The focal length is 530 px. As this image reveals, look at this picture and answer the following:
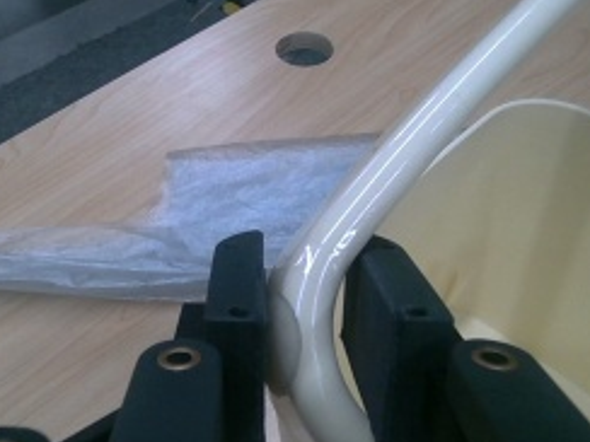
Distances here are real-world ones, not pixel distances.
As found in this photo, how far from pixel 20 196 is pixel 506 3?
1.475ft

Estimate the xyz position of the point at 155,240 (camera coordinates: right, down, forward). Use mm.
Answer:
(-83, 12, 307)

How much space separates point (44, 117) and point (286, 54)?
100.3 cm

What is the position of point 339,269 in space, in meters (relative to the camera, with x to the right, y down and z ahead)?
(0.008, 0.009, 0.093)

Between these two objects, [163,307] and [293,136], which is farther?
[293,136]

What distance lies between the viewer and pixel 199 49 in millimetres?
454

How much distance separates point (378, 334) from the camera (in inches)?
3.29

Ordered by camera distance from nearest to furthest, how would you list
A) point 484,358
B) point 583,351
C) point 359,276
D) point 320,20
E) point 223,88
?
point 484,358
point 359,276
point 583,351
point 223,88
point 320,20

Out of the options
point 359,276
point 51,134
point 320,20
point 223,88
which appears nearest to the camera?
point 359,276

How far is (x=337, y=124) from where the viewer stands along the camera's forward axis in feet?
1.315

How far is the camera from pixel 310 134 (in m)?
0.394

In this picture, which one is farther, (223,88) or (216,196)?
(223,88)

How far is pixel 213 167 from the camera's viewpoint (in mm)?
348

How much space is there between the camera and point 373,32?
474 millimetres

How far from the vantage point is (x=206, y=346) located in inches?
2.82

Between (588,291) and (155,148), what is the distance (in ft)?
0.928

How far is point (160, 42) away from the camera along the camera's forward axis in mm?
1429

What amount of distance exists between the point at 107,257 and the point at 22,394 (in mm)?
86

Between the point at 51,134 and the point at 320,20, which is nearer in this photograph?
the point at 51,134

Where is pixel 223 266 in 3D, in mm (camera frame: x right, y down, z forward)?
(-13, 8, 91)

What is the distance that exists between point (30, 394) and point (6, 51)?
1.425 metres

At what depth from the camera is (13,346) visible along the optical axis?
28.1cm

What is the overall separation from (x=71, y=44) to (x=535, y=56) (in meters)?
1.310
